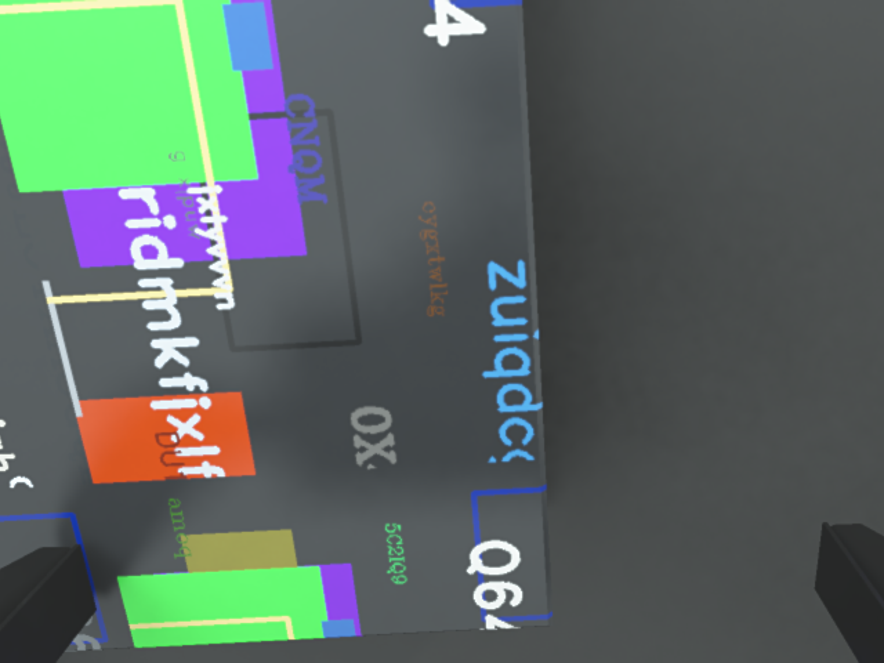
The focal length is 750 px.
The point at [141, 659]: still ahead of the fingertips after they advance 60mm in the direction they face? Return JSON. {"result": false}
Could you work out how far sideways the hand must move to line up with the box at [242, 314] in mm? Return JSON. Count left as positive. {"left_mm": 28}
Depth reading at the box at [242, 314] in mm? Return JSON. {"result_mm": 101}
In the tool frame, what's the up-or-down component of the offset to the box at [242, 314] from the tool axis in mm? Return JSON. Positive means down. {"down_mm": -39}
